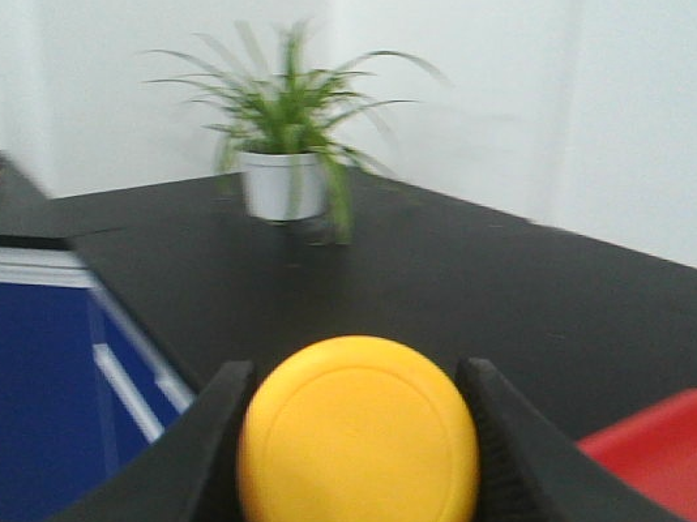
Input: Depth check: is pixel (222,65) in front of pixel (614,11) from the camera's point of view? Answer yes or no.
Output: no
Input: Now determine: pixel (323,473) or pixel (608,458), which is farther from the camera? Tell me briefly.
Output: Probably pixel (608,458).
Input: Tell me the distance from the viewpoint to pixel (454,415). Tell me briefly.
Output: Looks like 104 millimetres.
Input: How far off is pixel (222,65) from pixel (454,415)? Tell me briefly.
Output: ~1584 millimetres
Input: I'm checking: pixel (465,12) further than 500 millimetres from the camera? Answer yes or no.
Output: yes
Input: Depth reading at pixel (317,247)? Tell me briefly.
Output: Pixel (317,247) sits about 1104 millimetres away.
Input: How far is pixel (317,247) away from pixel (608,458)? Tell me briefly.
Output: Estimated: 659 millimetres.
